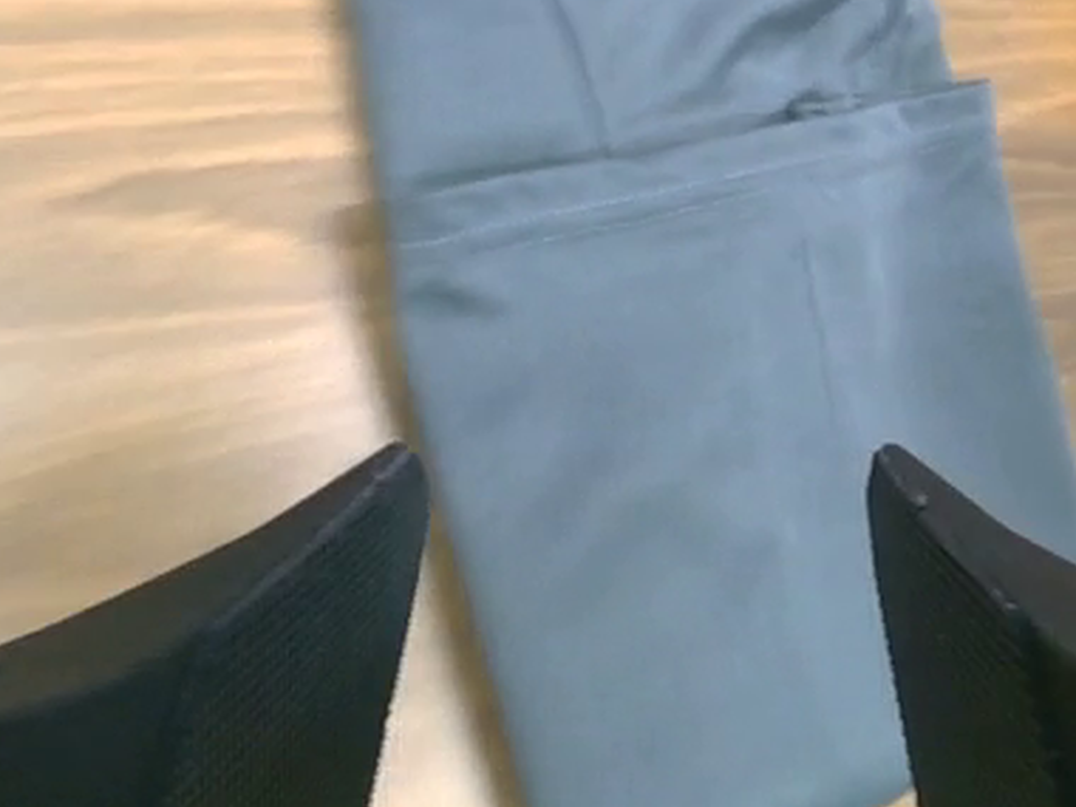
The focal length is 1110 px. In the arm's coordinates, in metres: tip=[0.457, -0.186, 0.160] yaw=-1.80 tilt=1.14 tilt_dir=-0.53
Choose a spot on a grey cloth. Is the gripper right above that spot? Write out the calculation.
Grey cloth: pixel (709, 261)
Spot straight below the gripper: (333, 497)
Offset right in the picture ~ 0.108 m
Offset up in the picture ~ 0.073 m
Picture right, in the arm's axes = (cos(yaw), sin(yaw)) = (cos(-1.80), sin(-1.80)) = (-0.227, -0.974)
Picture up, in the arm's axes = (-sin(yaw), cos(yaw)) = (0.974, -0.227)
Move = offset right * picture right + offset up * picture up = 0.108 * (-0.227, -0.974) + 0.073 * (0.974, -0.227) = (0.047, -0.122) m
New position = tip + move = (0.457, -0.186) + (0.047, -0.122) = (0.504, -0.308) m
Distance to move = sqrt(0.047**2 + (-0.122)**2) = 0.131 m
Lined up (within 0.02 m)? 0.131 >= 0.02, so no
